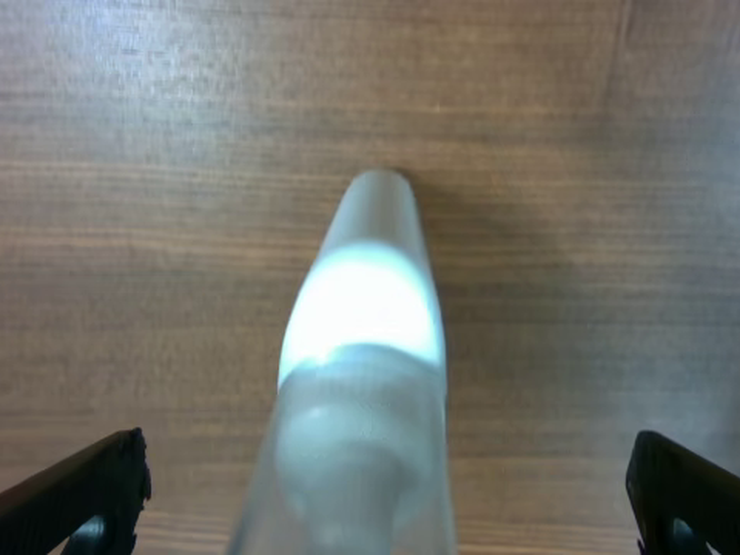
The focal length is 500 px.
1. What's the depth to the bottle @ (344, 349)?
Depth: 8.5 cm.
2. Shift the hand to face the bottle @ (344, 349): how much over and up or down?
It needs 0.7 cm left and 2.4 cm up.
